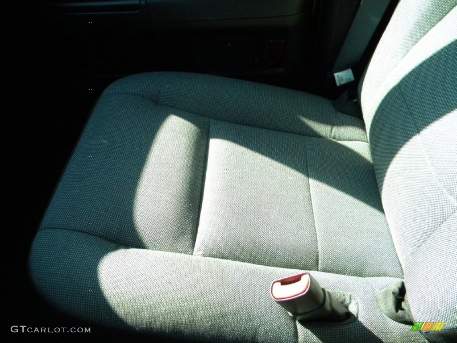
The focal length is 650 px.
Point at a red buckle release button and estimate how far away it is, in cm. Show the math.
Pixel: (290, 286)
Edges: (271, 293), (309, 280)
Size in pixels = √((309 − 271)² + (293 − 280)²) = 40 px
Physical size ≈ 4.5 cm
Depth = focal length × physical size ÷ size in pixels = 650 × 4.5 ÷ 40 = 73.1 cm
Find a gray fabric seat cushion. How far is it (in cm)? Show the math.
Pixel: (233, 186)
Edges: (74, 152), (384, 215)
Size in pixels = √((384 − 74)² + (215 − 152)²) = 316 px
Physical size ≈ 44.5 cm
Depth = focal length × physical size ÷ size in pixels = 650 × 44.5 ÷ 316 = 91.5 cm
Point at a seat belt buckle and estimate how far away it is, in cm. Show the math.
Pixel: (307, 299)
Edges: (271, 283), (348, 316)
Size in pixels = √((348 − 271)² + (316 − 283)²) = 84 px
Physical size ≈ 9.6 cm
Depth = focal length × physical size ÷ size in pixels = 650 × 9.6 ÷ 84 = 74.3 cm
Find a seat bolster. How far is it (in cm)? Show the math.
Pixel: (244, 103)
Edges: (113, 83), (363, 127)
Size in pixels = √((363 − 113)² + (127 − 83)²) = 254 px
Physical size ≈ 40.1 cm
Depth = focal length × physical size ÷ size in pixels = 650 × 40.1 ÷ 254 = 102.6 cm
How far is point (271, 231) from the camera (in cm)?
87.1
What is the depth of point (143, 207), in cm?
86.4
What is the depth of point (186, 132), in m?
0.97
